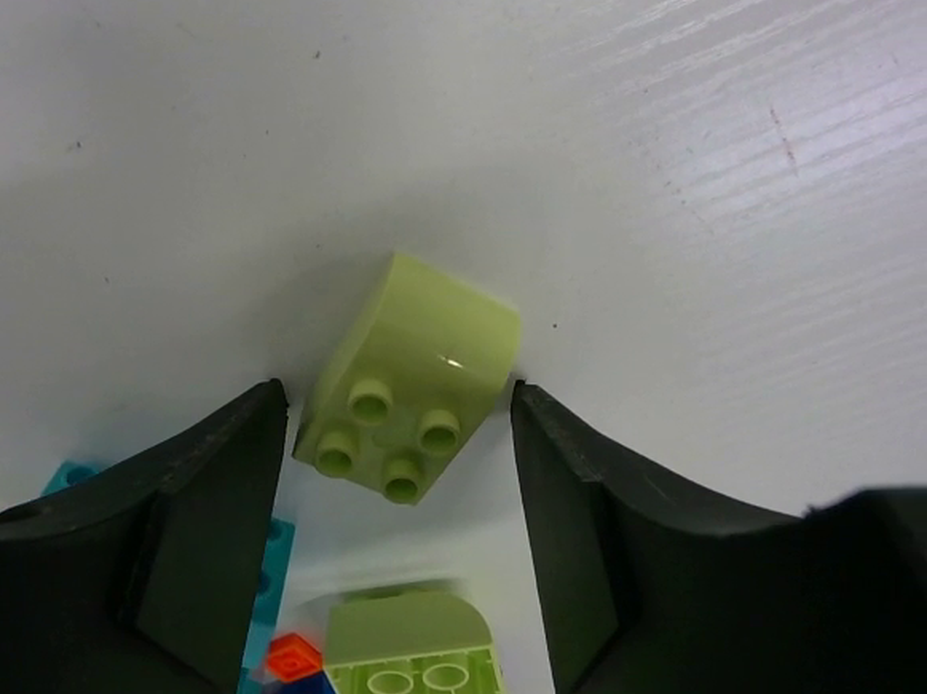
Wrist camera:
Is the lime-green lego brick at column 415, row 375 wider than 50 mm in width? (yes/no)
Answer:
No
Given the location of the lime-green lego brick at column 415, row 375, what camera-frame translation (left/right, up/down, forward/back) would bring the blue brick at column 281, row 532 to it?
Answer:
Right 37 mm, then up 46 mm, then back 40 mm
